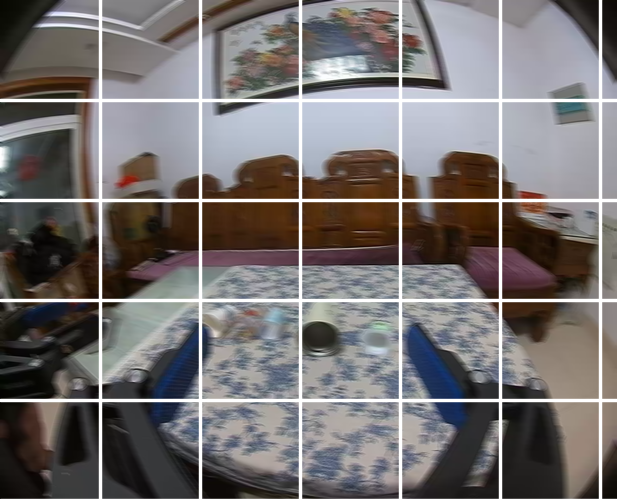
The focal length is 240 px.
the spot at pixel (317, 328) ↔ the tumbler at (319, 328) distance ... 0.6 centimetres
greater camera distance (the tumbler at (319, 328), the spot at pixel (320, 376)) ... the tumbler at (319, 328)
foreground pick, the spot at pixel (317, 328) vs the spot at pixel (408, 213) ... the spot at pixel (317, 328)
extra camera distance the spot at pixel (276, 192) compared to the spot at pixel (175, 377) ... 163.1 centimetres
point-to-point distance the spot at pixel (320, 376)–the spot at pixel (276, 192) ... 147.0 centimetres
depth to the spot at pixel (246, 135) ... 169.0 centimetres
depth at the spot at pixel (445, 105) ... 125.1 centimetres
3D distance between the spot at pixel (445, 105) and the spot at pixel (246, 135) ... 152.6 centimetres
